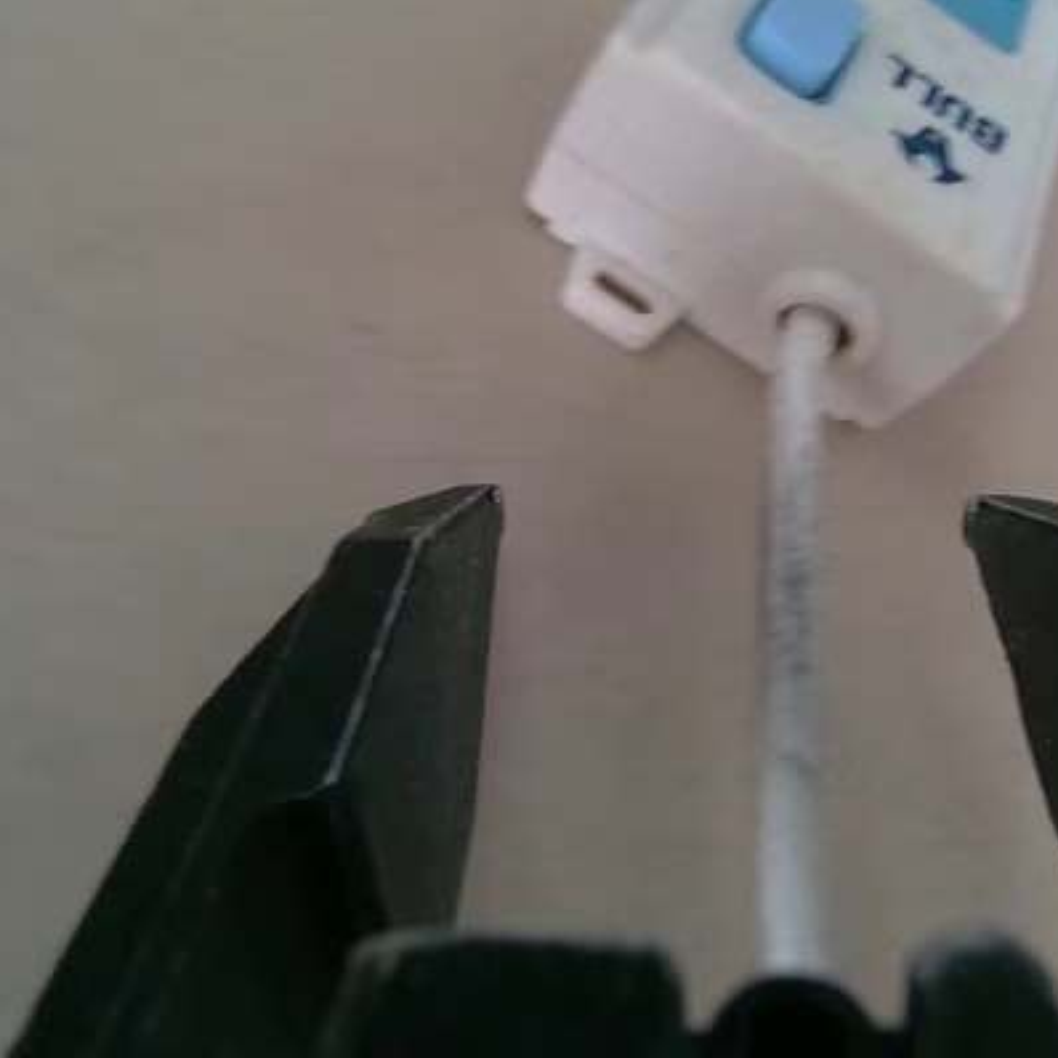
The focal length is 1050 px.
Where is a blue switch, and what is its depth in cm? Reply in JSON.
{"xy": [793, 33], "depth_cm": 12.0}
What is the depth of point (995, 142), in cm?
13.7
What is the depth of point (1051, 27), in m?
0.157
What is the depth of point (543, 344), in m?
0.132
